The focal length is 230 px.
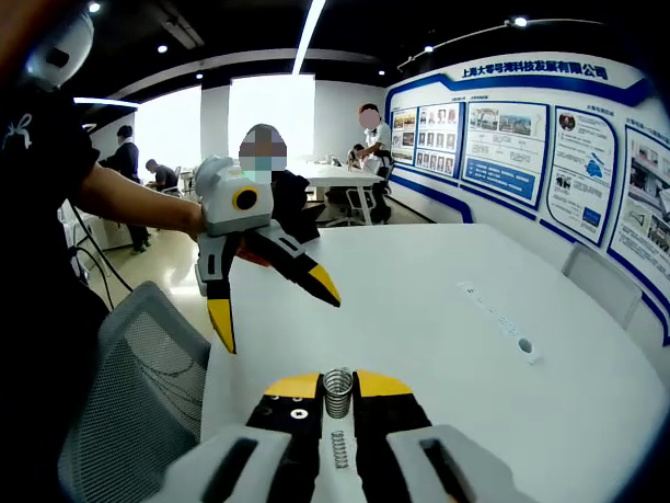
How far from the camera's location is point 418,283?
21.50 inches

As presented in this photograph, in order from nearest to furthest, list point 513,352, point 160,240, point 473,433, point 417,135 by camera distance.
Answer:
point 473,433 → point 513,352 → point 160,240 → point 417,135

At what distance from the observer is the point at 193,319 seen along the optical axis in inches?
55.69

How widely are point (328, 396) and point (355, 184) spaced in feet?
7.319

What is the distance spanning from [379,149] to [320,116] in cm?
214.8

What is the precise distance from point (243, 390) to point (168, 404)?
0.432ft

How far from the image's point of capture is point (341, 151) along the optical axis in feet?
14.100

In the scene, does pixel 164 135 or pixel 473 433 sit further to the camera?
pixel 164 135

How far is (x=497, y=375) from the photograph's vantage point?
28.3cm

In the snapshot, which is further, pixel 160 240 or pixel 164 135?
pixel 164 135

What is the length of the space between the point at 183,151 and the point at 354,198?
369.3 centimetres

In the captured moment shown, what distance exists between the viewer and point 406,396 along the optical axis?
0.073 metres

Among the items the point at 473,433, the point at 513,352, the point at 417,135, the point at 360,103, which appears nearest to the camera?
the point at 473,433

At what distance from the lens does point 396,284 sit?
1.773 feet

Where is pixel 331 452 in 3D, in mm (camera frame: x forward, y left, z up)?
(202, 6, -241)

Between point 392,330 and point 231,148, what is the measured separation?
4.536 meters

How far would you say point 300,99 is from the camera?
3708mm

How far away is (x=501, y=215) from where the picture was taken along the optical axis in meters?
1.959

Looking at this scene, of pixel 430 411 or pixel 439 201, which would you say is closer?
pixel 430 411

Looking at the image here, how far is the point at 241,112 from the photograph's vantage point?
3.568 meters

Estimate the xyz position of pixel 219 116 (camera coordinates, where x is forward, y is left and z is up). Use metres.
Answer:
(3.500, 2.215, 2.617)

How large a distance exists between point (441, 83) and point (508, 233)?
2263 millimetres

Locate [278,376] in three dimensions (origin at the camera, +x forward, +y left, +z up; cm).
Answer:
(30.7, 8.7, -18.8)
